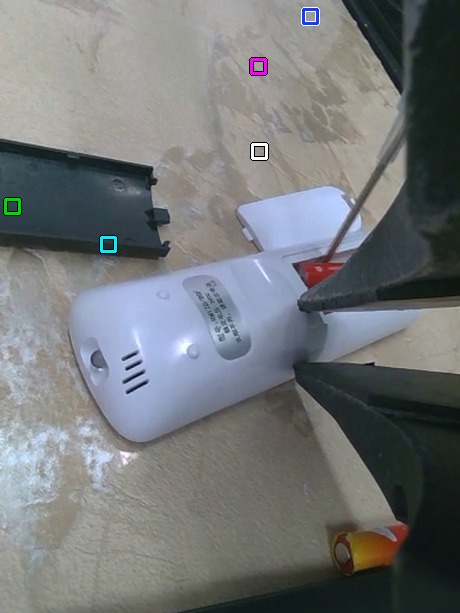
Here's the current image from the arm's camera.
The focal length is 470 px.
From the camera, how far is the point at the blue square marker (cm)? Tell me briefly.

Roughly 35.4 centimeters from the viewpoint.

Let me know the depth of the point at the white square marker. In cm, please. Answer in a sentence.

That's 22.4 centimeters.

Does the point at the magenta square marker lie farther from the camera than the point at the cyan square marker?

Yes

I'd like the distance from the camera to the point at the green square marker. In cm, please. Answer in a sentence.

It's 14.0 centimeters away.

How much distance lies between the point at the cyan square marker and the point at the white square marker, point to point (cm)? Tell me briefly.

Around 10.9 centimeters.

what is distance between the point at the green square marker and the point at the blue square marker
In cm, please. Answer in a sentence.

I'd say 31.3 centimeters.

